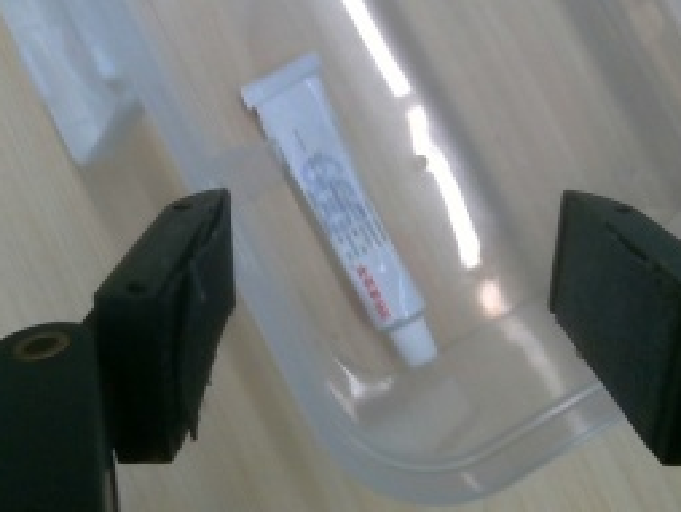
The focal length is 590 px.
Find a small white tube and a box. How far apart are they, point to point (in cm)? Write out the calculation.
Small white tube: pixel (288, 100), depth ≈ 23.7 cm
Box: pixel (615, 33), depth ≈ 25.4 cm
Offset in the image plane ≈ 14.5 cm
Depth offset = 25.4 − 23.7 = 1.7 cm
Total distance = √(offset in the image plane² + depth offset²) = √(14.5² + 1.7²) = 14.6 cm
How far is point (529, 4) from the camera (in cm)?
25.2
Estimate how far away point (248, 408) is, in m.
0.234
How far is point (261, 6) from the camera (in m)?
0.244
